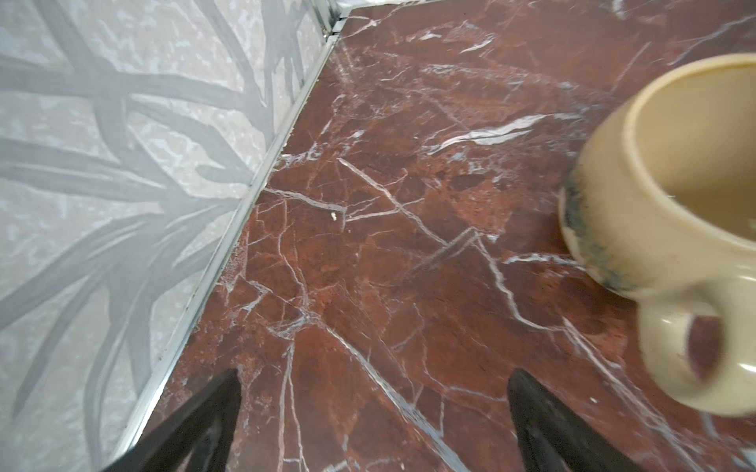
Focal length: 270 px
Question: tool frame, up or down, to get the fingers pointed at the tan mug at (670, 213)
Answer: Up

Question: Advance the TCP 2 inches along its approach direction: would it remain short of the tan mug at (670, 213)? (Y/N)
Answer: N

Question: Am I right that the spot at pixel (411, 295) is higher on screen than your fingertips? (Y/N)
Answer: Y

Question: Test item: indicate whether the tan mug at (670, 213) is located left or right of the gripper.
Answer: Right

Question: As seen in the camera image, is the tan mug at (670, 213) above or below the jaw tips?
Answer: Above

